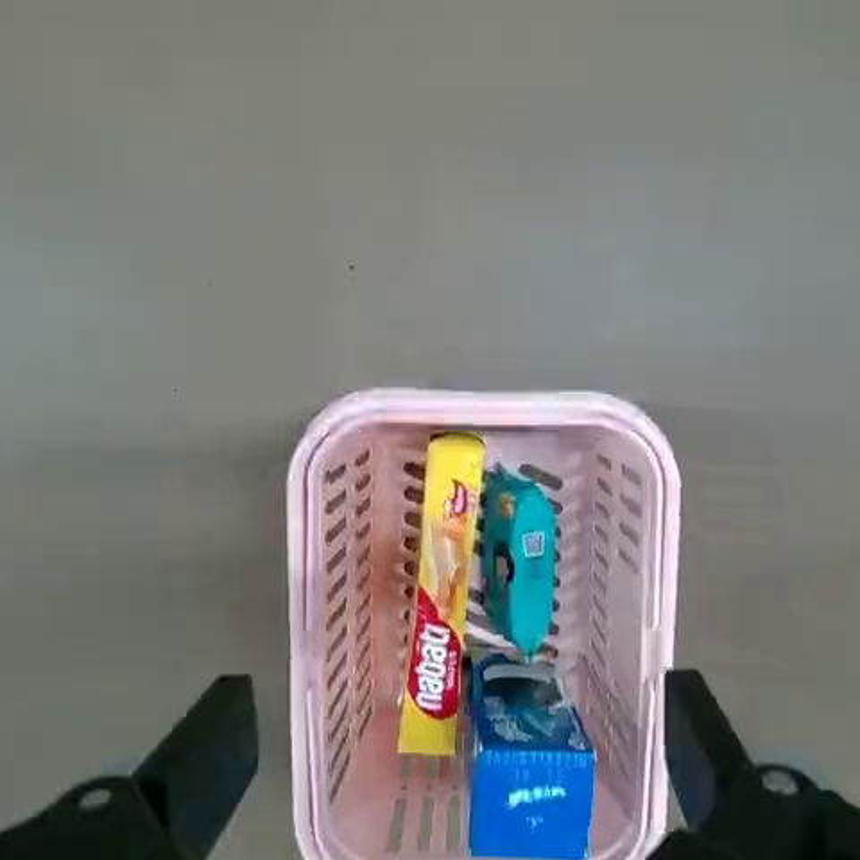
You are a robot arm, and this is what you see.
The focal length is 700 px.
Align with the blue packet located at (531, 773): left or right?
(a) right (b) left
(a) right
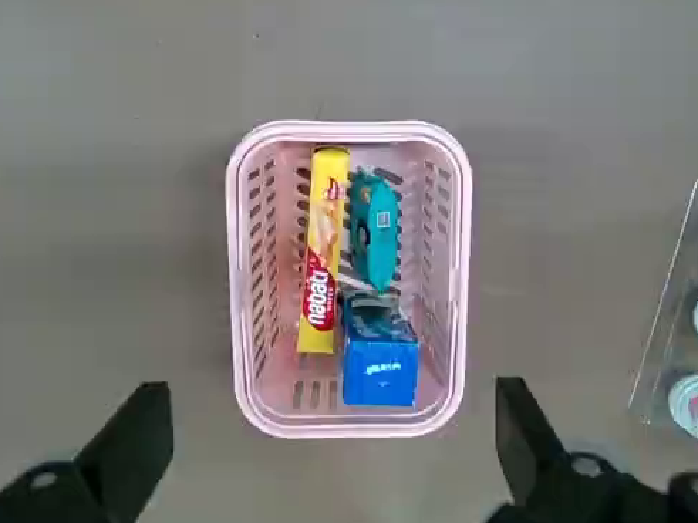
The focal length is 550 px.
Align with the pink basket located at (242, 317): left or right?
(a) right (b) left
(b) left
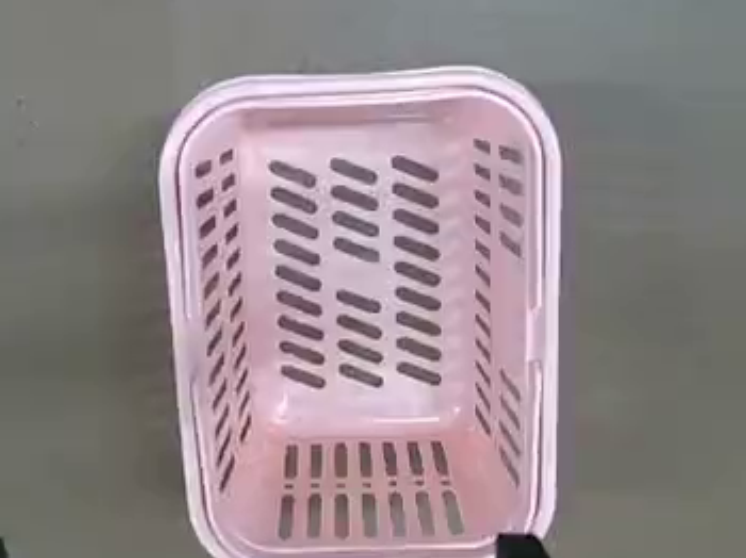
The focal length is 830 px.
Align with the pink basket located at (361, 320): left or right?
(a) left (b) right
(b) right
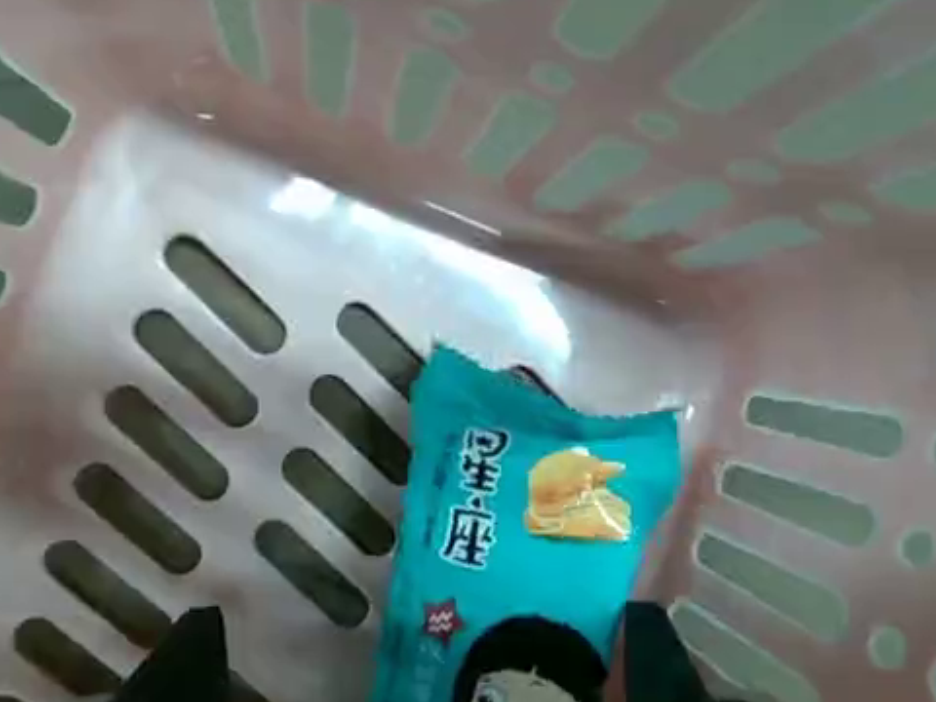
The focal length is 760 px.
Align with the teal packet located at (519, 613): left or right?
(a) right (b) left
(a) right
